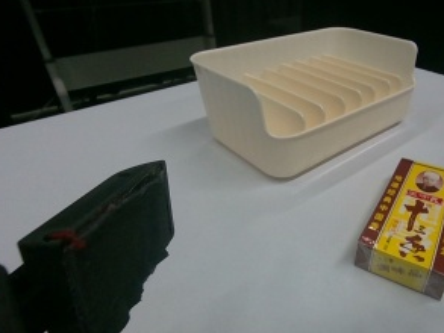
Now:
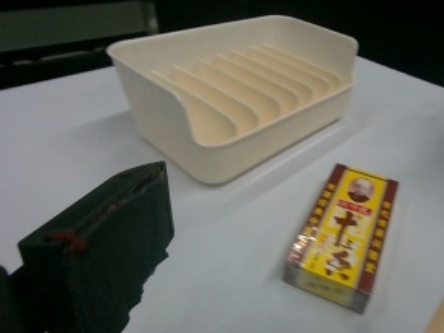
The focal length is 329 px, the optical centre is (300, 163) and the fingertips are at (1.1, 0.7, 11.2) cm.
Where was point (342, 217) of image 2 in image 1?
[413, 205]
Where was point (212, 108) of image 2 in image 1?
[283, 104]
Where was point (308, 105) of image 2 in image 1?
[372, 103]
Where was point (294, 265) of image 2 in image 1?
[367, 247]
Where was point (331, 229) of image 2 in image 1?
[401, 215]
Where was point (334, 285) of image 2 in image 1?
[409, 267]
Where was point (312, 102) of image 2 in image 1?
[376, 101]
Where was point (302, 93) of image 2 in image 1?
[365, 92]
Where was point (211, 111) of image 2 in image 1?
[281, 107]
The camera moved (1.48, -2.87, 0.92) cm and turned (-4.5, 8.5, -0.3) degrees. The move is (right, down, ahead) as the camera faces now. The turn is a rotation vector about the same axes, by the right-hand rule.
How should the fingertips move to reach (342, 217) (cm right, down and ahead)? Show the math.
Same point in image 1: (413, 205)
Lens distortion: small
Corrected for the turn = (413, 205) rotated by (4.5, -8.5, 0.3) degrees = (360, 178)
Disparity in y = 178 − 217 = -39 px
Pixels from centre = 178 − 163 = 15 px
Depth = (focal length × move down − pixels from centre × move ahead) / disparity = (329 × (-2.87) − 15 × 0.92) / (-39) = (-944.23 − 13.8) / (-39) = -958.03 / (-39) = 24.6 cm
Right of the camera = (x − centre x) × depth / focal length = (342 − 300) × 24.6 / 329 = 3.1 cm
Down from the camera = (y − centre y) × depth / focal length = (217 − 163) × 24.6 / 329 = 4.0 cm
Offset = (right, down, depth) − fingertips = (3.1, 4.0, 24.6) − (1.1, 0.7, 11.2) = (2.0, 3.3, 13.4) cm
Would closing now pinch that exact spot? no
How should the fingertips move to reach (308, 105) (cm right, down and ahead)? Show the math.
Same point in image 1: (372, 103)
Lens distortion: small
Corrected for the turn = (372, 103) rotated by (4.5, -8.5, 0.3) degrees = (323, 78)
Disparity in y = 78 − 105 = -27 px
Pixels from centre = 78 − 163 = -85 px
Depth = (focal length × move down − pixels from centre × move ahead) / disparity = (329 × (-2.87) − (-85) × 0.92) / (-27) = (-944.23 − (-78.2)) / (-27) = -866.03 / (-27) = 32.1 cm
Right of the camera = (x − centre x) × depth / focal length = (308 − 300) × 32.1 / 329 = 0.8 cm
Down from the camera = (y − centre y) × depth / focal length = (105 − 163) × 32.1 / 329 = -5.7 cm
Offset = (right, down, depth) − fingertips = (0.8, -5.7, 32.1) − (1.1, 0.7, 11.2) = (-0.3, -6.4, 20.9) cm
Would closing now pinch that exact spot? no
